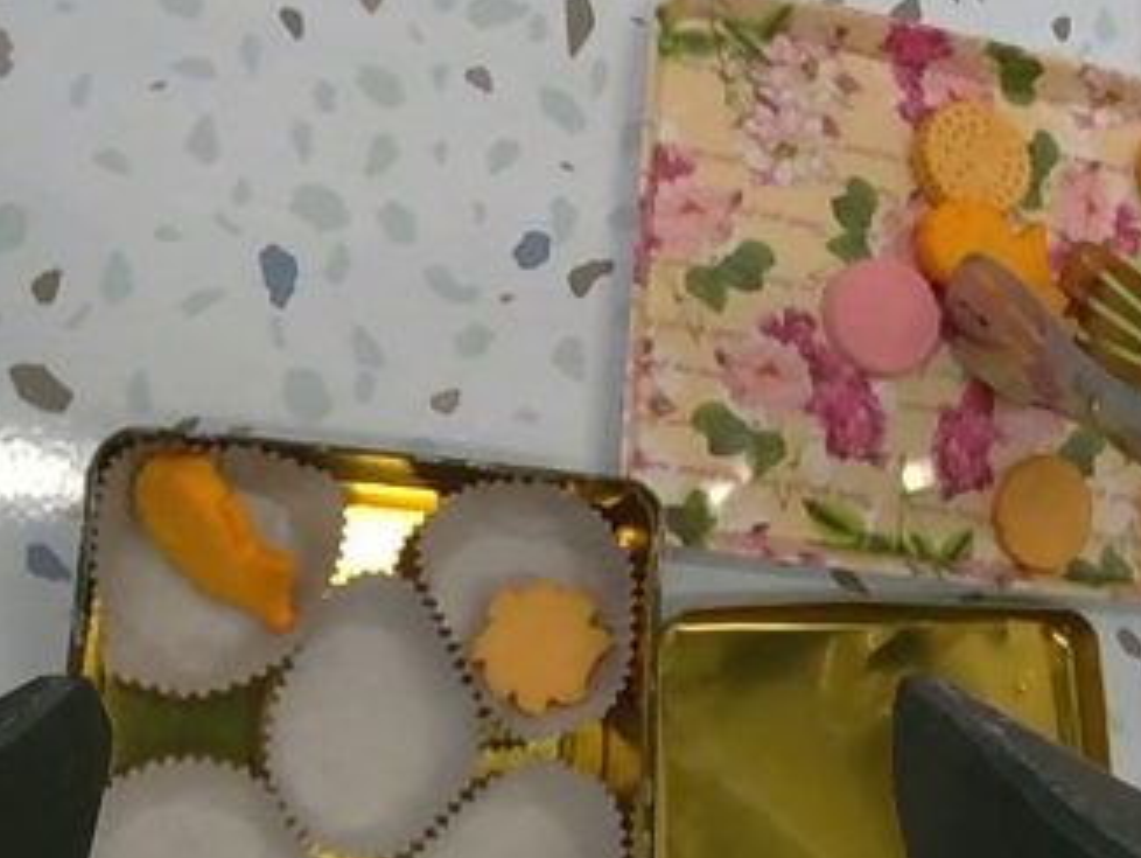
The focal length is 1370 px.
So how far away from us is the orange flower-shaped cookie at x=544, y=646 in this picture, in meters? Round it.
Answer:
0.44 meters
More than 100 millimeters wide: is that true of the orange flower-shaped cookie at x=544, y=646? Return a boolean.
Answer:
False
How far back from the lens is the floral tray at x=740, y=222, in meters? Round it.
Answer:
0.50 meters
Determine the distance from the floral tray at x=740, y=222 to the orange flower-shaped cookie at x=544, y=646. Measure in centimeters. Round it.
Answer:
18 centimeters
